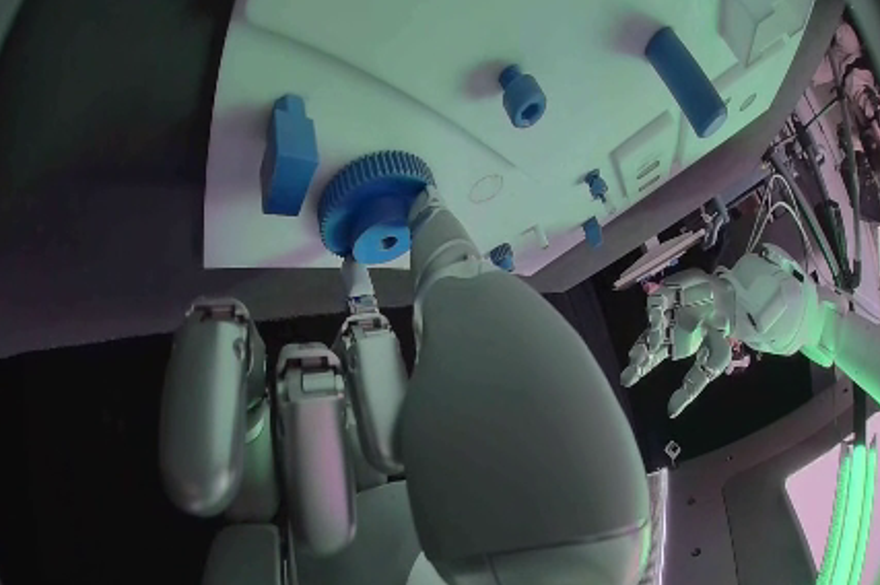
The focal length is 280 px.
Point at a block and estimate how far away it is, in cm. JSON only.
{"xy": [287, 155], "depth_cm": 6.4}
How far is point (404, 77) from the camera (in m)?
0.070
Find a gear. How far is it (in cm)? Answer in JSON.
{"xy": [376, 207], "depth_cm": 11.9}
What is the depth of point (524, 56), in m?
0.075
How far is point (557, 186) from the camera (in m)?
0.189
